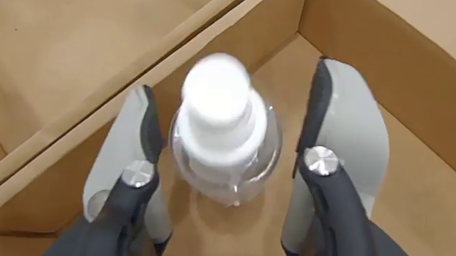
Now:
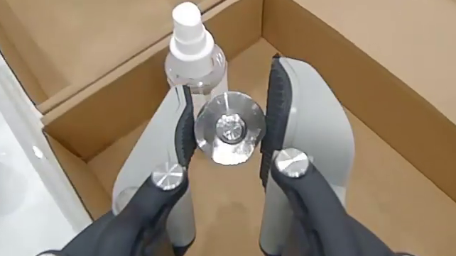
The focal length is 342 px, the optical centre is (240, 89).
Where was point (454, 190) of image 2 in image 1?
out of view
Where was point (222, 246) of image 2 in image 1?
out of view
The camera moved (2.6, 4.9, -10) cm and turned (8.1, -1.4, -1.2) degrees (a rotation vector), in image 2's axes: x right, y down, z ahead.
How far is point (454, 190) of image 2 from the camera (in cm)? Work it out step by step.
Match in image 1: out of view, so can't triangulate
Depth ~ 25.7 cm
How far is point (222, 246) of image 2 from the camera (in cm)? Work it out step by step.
Match in image 1: out of view, so can't triangulate
Depth ~ 25.2 cm
